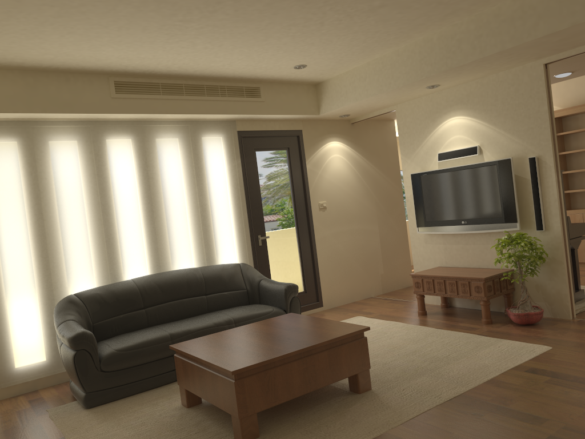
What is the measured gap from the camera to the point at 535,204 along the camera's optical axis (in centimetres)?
518

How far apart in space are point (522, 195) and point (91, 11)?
4382 millimetres

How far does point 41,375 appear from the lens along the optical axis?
16.0ft

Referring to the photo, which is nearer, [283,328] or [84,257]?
[283,328]

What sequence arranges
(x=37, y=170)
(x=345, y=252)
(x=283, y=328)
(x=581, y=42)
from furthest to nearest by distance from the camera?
1. (x=345, y=252)
2. (x=37, y=170)
3. (x=581, y=42)
4. (x=283, y=328)

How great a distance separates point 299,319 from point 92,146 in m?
2.83

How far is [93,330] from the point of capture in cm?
476

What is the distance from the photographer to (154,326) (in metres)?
4.95

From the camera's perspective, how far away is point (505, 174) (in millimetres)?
5323

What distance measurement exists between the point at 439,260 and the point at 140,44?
4193 millimetres

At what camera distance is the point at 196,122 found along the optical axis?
5939 mm

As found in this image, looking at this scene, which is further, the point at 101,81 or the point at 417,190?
the point at 417,190

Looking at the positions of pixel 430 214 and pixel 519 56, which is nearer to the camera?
pixel 519 56

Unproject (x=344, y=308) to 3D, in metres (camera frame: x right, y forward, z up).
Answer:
(0.70, 6.84, -1.21)

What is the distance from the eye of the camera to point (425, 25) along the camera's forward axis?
479 centimetres

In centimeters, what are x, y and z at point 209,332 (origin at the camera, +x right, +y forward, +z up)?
(-78, 476, -107)

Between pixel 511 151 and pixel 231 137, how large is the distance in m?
3.19

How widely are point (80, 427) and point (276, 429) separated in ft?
5.11

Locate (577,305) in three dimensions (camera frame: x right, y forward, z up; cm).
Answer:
(309, 550, -93)

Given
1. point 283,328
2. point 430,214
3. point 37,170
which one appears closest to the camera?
point 283,328

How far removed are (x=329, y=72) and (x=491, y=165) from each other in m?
2.16

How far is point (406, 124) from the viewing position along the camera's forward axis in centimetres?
648

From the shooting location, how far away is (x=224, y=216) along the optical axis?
6.09m
